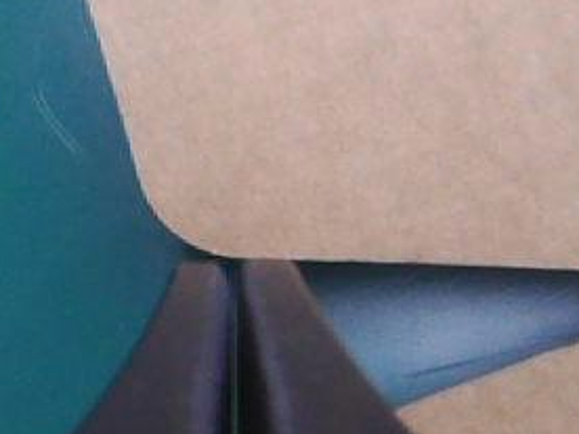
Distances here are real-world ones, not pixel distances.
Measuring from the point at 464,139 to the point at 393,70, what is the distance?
2.1 cm

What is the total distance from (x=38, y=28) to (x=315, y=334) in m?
0.16

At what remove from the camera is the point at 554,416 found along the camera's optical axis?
213 mm

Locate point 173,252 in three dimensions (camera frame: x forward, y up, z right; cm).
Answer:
(22.7, -0.8, -2.5)

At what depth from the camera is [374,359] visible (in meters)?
0.22

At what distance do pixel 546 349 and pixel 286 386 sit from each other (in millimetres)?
139

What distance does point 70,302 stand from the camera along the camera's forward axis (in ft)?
0.74

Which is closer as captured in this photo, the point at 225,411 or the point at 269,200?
the point at 225,411

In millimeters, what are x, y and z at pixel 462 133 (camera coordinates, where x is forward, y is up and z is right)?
(223, 18, 37)

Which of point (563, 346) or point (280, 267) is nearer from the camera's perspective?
point (280, 267)

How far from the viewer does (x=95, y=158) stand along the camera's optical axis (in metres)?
0.23

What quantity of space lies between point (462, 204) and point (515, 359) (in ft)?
0.11

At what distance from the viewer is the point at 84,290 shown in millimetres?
227

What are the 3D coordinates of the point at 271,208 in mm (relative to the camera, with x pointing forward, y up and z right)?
(223, 2, -4)

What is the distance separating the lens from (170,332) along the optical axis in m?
0.10

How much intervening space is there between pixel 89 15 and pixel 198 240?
59mm

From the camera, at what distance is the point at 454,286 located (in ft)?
0.73

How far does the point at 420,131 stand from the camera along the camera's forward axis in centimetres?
22.4

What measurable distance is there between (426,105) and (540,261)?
39 mm

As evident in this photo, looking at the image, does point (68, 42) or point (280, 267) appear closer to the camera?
point (280, 267)

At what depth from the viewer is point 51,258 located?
8.99 inches
